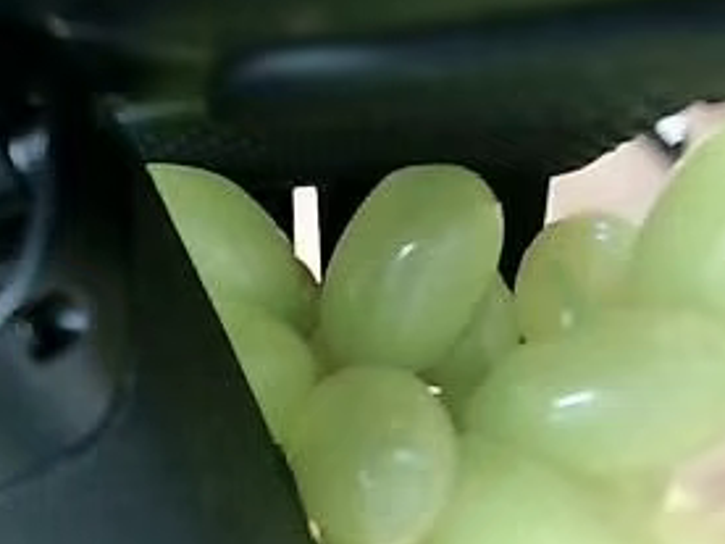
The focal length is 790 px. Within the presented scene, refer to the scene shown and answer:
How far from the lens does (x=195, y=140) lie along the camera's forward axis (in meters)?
0.080

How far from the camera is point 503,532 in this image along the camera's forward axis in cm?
8.5

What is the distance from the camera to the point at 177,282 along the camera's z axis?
0.060 metres

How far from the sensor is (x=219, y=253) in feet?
0.312

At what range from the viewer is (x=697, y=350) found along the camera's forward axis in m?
0.102

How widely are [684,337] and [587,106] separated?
0.043m

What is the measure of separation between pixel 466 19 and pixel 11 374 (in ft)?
0.120

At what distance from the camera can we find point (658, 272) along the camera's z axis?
10.9 centimetres

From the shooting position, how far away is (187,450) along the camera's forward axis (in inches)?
2.27

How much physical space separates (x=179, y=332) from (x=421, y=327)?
4.2cm

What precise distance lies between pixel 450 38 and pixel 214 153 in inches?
1.38

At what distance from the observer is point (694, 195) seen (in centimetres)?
10.9

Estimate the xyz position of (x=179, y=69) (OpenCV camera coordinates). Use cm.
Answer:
(-1.3, -1.4, 5.9)

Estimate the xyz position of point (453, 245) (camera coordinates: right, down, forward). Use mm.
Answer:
(10, -3, 91)

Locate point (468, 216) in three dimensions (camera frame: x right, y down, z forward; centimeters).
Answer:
(1.1, -0.6, 9.1)

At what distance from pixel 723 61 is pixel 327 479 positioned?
2.00 inches

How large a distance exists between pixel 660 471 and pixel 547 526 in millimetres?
22

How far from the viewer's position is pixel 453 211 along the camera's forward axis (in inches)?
3.57
